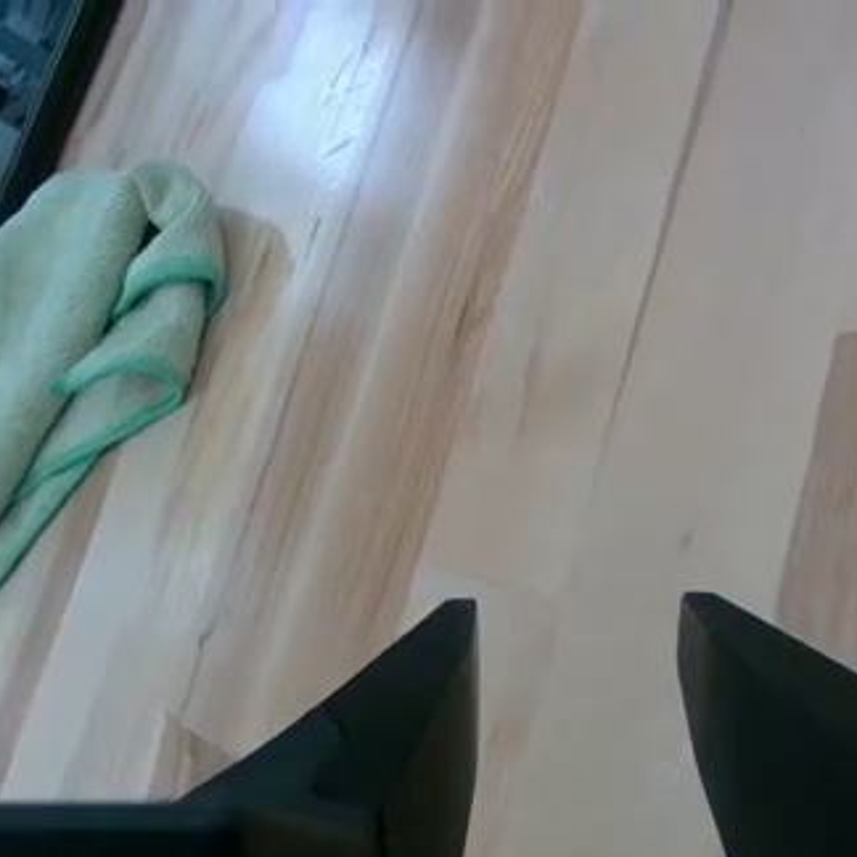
1. In the left-right direction, how far is the pale sage green towel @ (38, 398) from the fingers?
Left by 19.0 cm
2. tcp to the pale sage green towel along the approach axis, how far
22.9 cm
